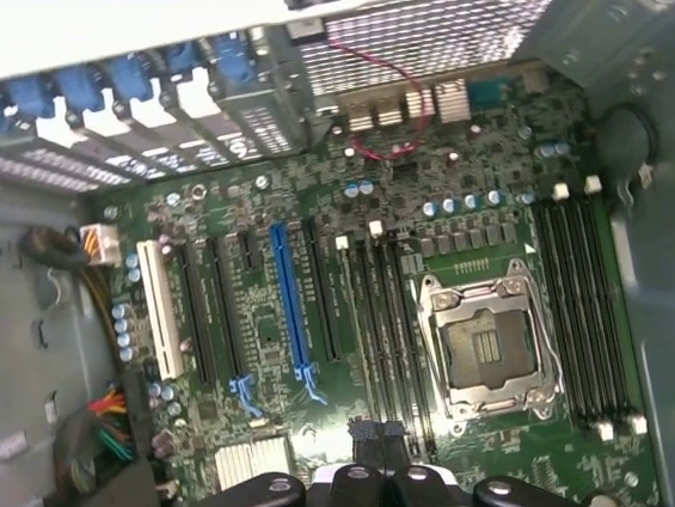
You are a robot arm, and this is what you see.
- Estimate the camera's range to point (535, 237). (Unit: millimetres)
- 294 mm, roughly.
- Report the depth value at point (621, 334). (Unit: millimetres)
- Close to 289 mm.
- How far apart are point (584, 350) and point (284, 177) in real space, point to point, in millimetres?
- approx 219 mm
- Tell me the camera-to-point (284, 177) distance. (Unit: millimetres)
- Around 304 mm.
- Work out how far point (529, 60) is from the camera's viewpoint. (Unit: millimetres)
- Looks like 265 mm.
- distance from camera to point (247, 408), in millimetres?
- 283 mm.
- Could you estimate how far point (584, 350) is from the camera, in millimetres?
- Somewhere near 287 mm.
